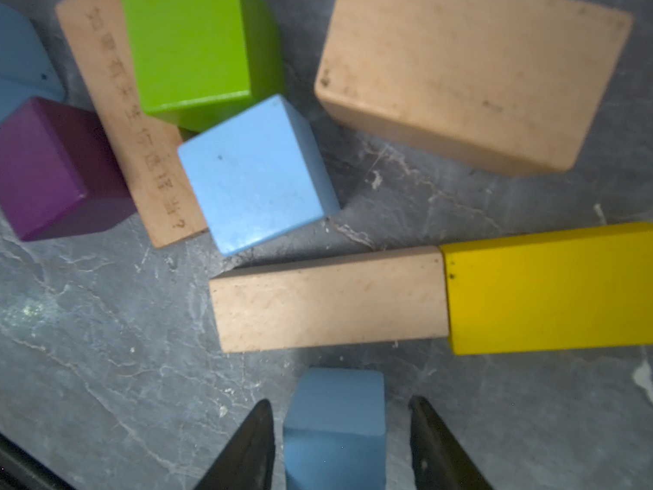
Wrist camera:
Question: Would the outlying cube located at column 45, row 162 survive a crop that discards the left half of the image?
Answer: No

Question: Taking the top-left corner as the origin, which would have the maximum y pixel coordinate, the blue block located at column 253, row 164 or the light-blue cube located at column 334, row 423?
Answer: The light-blue cube

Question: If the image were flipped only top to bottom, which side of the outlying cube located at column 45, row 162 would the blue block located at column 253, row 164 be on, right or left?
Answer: Right

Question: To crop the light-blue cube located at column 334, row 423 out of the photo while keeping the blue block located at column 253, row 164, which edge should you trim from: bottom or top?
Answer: Bottom

